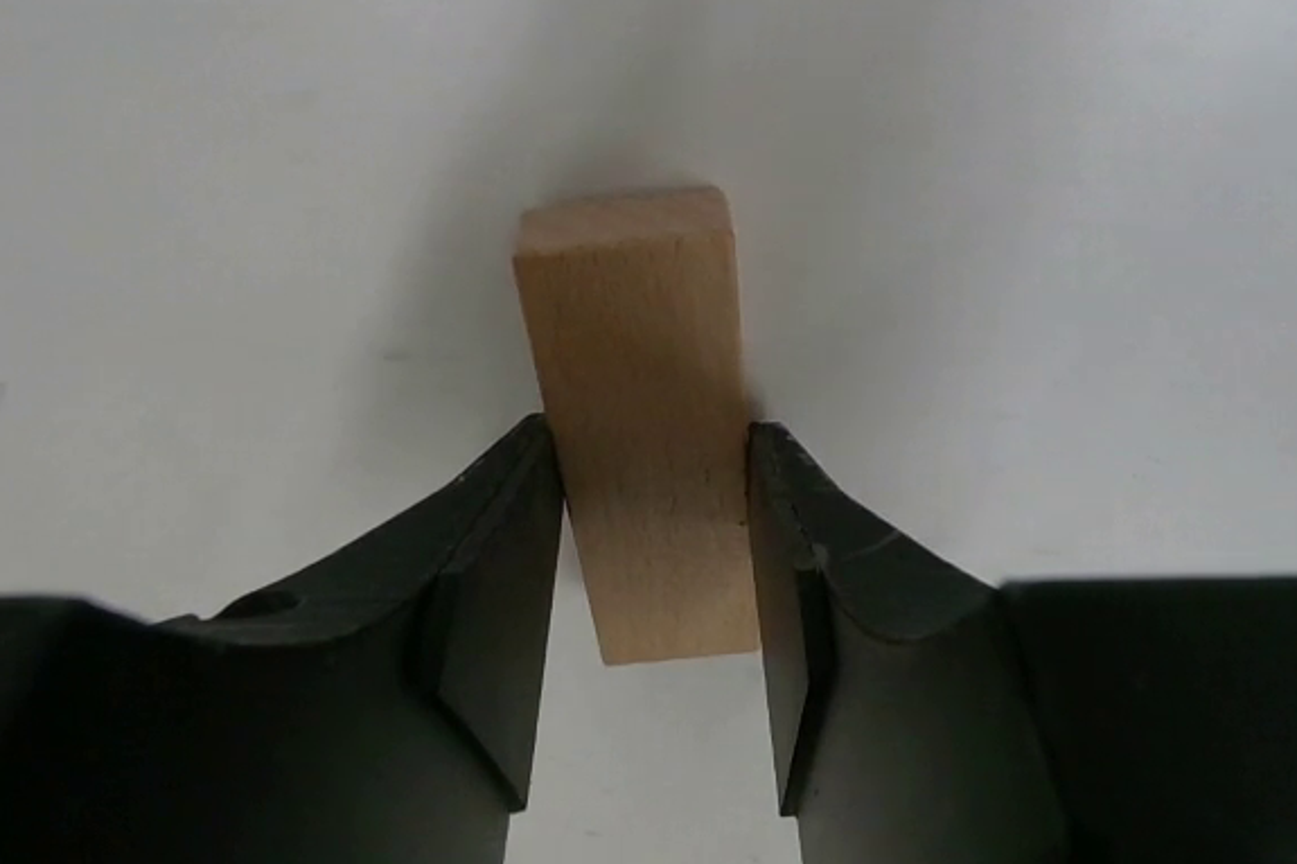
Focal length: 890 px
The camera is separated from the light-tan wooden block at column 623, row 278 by 119 mm.
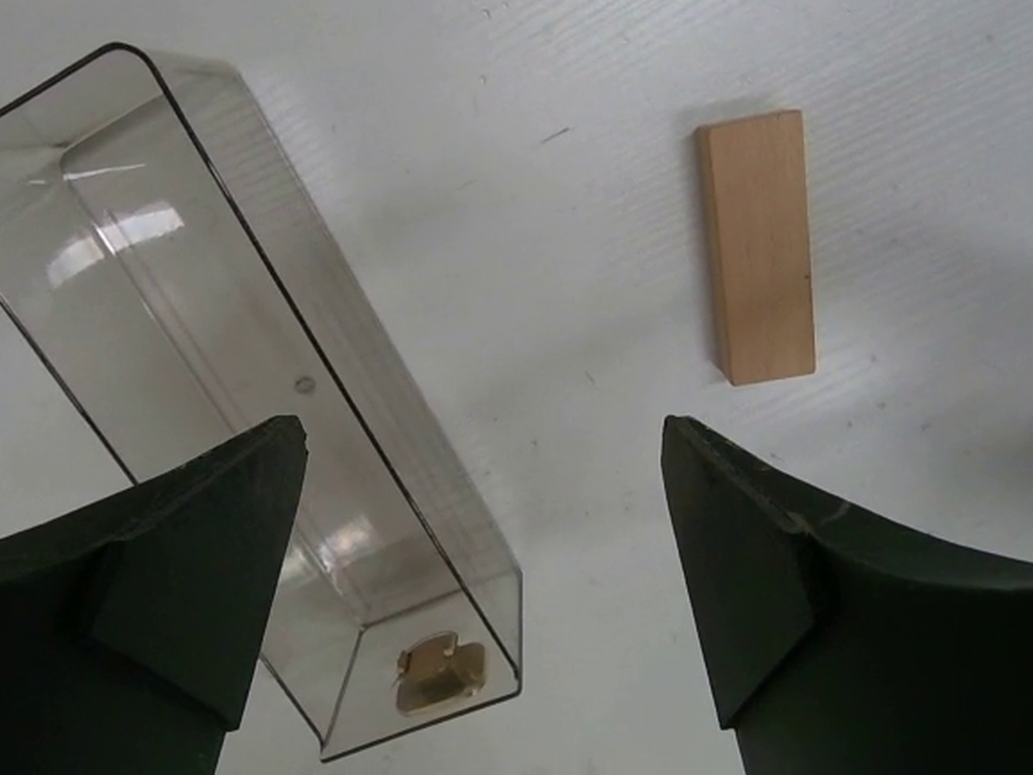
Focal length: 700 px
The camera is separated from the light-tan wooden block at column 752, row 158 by 222 mm.
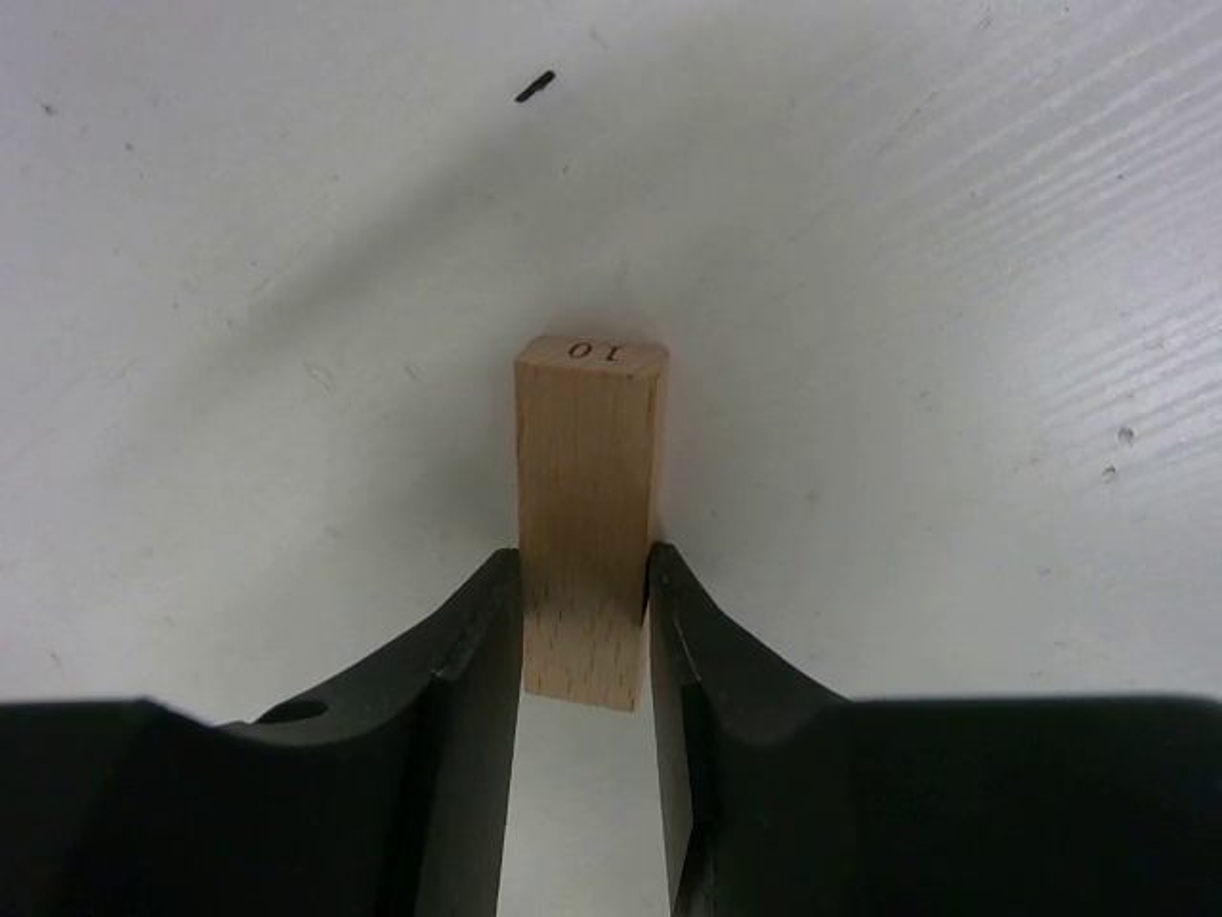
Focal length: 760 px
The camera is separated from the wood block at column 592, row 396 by 122 mm.
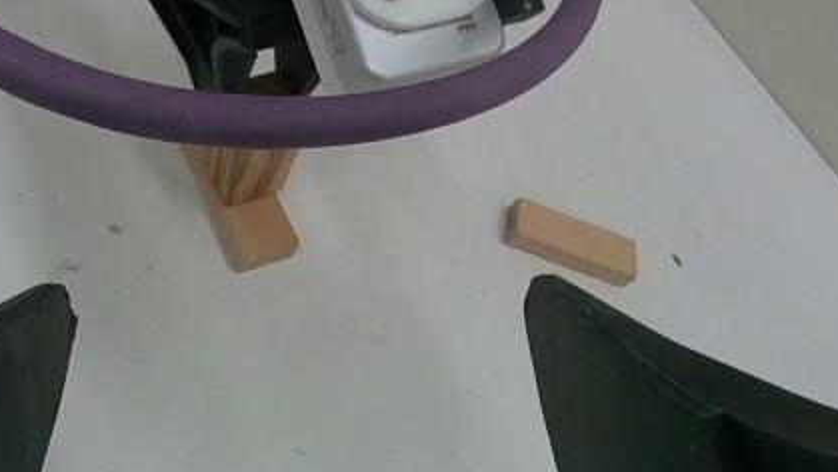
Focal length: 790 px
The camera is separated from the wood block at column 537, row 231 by 424 mm.
